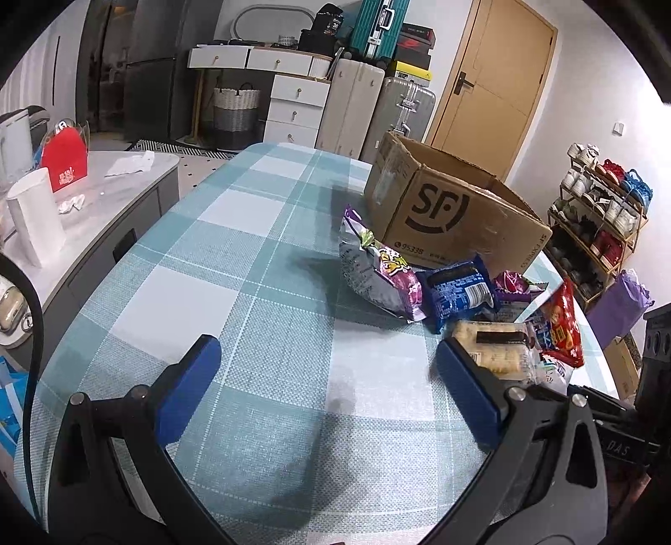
- depth offset point <513, 141> relative to point <332, 43>: 0.71 metres.
- closer: point <258, 129> or point <115, 340>: Point <115, 340>.
- viewer distance to point <175, 380>: 0.07 metres.
- point <175, 380> to point <115, 340> straight line: 0.13 metres.
- point <150, 85> range from camera: 1.28 metres.
